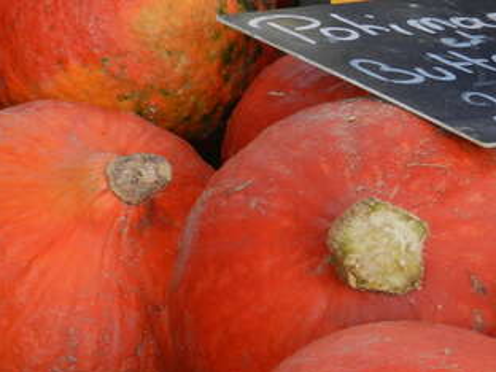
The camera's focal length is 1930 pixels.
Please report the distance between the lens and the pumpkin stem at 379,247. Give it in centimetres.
78.2 cm.
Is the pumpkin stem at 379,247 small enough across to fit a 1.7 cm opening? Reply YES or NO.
NO.
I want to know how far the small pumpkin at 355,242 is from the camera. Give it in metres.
0.781 m.
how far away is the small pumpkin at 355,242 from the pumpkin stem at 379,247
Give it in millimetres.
10 mm.
